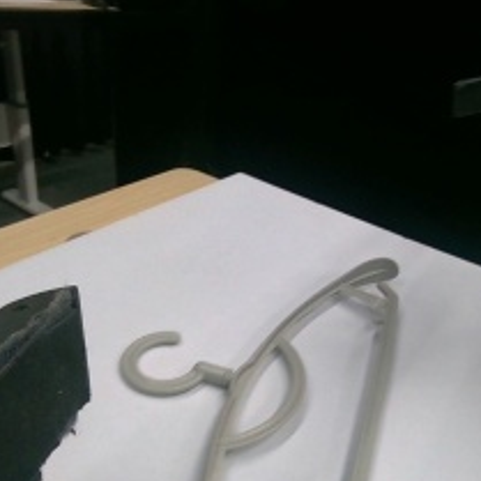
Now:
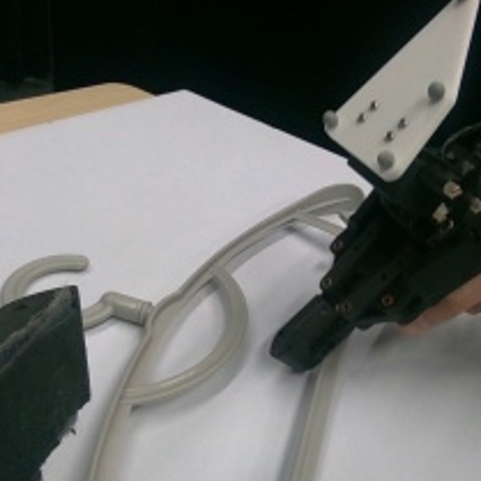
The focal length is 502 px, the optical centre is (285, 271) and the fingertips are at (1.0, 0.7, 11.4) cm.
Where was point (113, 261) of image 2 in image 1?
[199, 334]
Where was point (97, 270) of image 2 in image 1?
[187, 343]
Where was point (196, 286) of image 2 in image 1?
[265, 353]
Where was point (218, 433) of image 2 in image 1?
[290, 471]
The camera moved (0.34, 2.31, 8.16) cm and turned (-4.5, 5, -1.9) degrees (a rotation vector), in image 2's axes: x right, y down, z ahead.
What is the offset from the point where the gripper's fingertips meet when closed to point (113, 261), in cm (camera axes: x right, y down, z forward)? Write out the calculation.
Match in image 1: (199, 334)
Lens distortion: small
Without the rotation = (199, 334) rotated by (4.5, -5, 1.9) degrees = (152, 291)
Parallax in x = 152 - 113 = 39 px
Pixels from centre = 152 - 285 = -133 px
Depth = (focal length * move right - pixels from centre * move ahead) / parallax = (502 * 0.34 - (-133) * 8.16) / 39 = (170.68 - (-1085.28)) / 39 = 1255.96 / 39 = 32.2 cm
Right of the camera = (x - centre x) * depth / focal length = (113 - 285) * 32.2 / 502 = -11.0 cm
Down from the camera = (y - centre y) * depth / focal length = (261 - 271) * 32.2 / 502 = -0.6 cm
From the fingertips = (right, down, depth) - fingertips = (-11.0, -0.6, 32.2) - (1.0, 0.7, 11.4) = (-12.0, -1.3, 20.8) cm
If I closed now, would that point be between the fingertips? no
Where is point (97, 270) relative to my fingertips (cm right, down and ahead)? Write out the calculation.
Match in image 1: (187, 343)
Lens distortion: small
Without the rotation = (187, 343) rotated by (4.5, -5, 1.9) degrees = (140, 300)
Parallax in x = 140 - 97 = 43 px
Pixels from centre = 140 - 285 = -145 px
Depth = (focal length * move right - pixels from centre * move ahead) / parallax = (502 * 0.34 - (-145) * 8.16) / 43 = (170.68 - (-1183.2)) / 43 = 1353.88 / 43 = 31.5 cm
Right of the camera = (x - centre x) * depth / focal length = (97 - 285) * 31.5 / 502 = -11.8 cm
Down from the camera = (y - centre y) * depth / focal length = (270 - 271) * 31.5 / 502 = -0.1 cm
From the fingertips = (right, down, depth) - fingertips = (-11.8, -0.1, 31.5) - (1.0, 0.7, 11.4) = (-12.8, -0.8, 20.1) cm
If I closed now, would that point be between the fingertips? no
